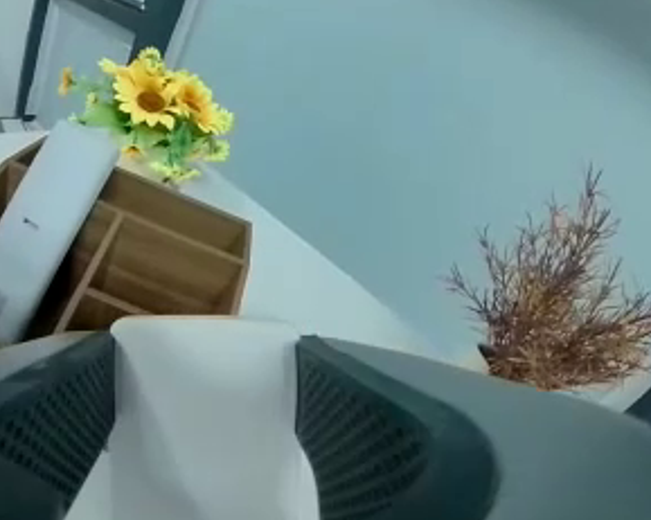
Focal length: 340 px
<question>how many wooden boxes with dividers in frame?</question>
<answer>just one</answer>
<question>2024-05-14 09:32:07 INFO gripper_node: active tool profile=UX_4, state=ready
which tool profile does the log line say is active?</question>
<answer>UX_4</answer>
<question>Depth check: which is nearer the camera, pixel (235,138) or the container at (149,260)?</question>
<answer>the container at (149,260)</answer>
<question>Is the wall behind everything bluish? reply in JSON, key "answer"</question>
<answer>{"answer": "yes"}</answer>
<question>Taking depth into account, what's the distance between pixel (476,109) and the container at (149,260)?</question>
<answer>roughly 716 millimetres</answer>
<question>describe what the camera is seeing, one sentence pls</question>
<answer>A wrist-camera view past a dark and white gripper of a white surface against a pale blue wall, with yellow sunflowers, a wooden compartment box with a white object over it, and a dry reddish-brown plant.</answer>
